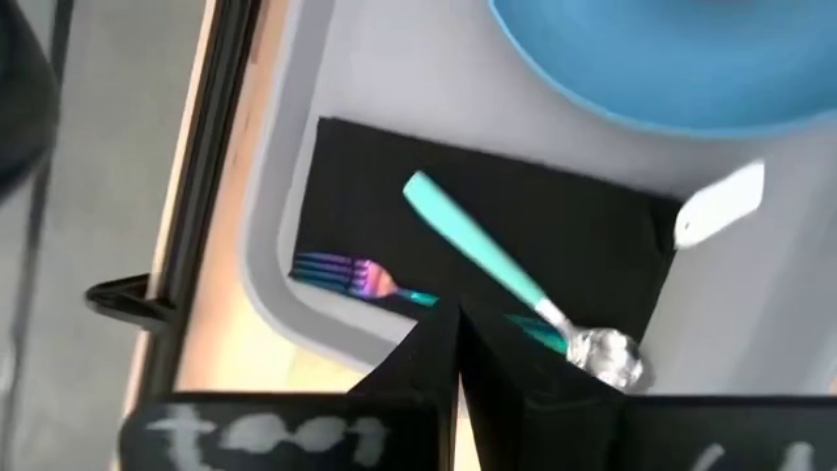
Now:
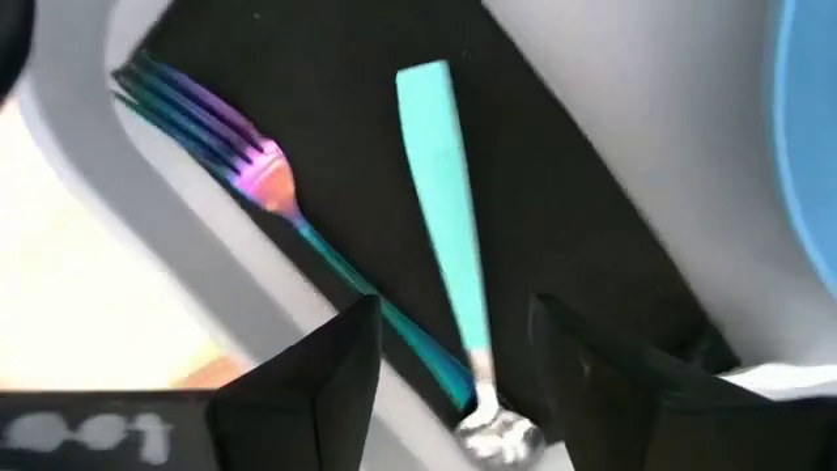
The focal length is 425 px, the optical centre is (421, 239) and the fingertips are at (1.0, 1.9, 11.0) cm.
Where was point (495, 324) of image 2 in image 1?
[537, 277]
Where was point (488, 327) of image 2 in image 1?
[535, 282]
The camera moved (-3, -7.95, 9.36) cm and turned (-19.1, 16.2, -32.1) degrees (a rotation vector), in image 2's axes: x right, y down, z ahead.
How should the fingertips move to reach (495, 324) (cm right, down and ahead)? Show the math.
Same point in image 1: (537, 277)
Lens distortion: small
Without the rotation = (537, 277) rotated by (19.1, -16.2, 32.1) degrees = (422, 163)
Parallax in y = 163 - 324 = -161 px
Pixels from centre = 163 - 239 = -76 px
Depth = (focal length * move down - pixels from centre * move ahead) / parallax = (425 * (-7.95) - (-76) * 9.36) / (-161) = (-3378.75 - (-711.36)) / (-161) = -2667.39 / (-161) = 16.6 cm
Right of the camera = (x - centre x) * depth / focal length = (495 - 421) * 16.6 / 425 = 2.9 cm
Down from the camera = (y - centre y) * depth / focal length = (324 - 239) * 16.6 / 425 = 3.3 cm
Offset = (right, down, depth) - fingertips = (2.9, 3.3, 16.6) - (1.0, 1.9, 11.0) = (1.9, 1.4, 5.6) cm
Between the fingers? no
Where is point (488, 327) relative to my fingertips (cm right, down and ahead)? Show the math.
Same point in image 1: (535, 282)
Lens distortion: small
Without the rotation = (535, 282) rotated by (19.1, -16.2, 32.1) degrees = (417, 166)
Parallax in y = 166 - 327 = -161 px
Pixels from centre = 166 - 239 = -73 px
Depth = (focal length * move down - pixels from centre * move ahead) / parallax = (425 * (-7.95) - (-73) * 9.36) / (-161) = (-3378.75 - (-683.28)) / (-161) = -2695.47 / (-161) = 16.7 cm
Right of the camera = (x - centre x) * depth / focal length = (488 - 421) * 16.7 / 425 = 2.6 cm
Down from the camera = (y - centre y) * depth / focal length = (327 - 239) * 16.7 / 425 = 3.5 cm
Offset = (right, down, depth) - fingertips = (2.6, 3.5, 16.7) - (1.0, 1.9, 11.0) = (1.6, 1.6, 5.7) cm
Between the fingers? no
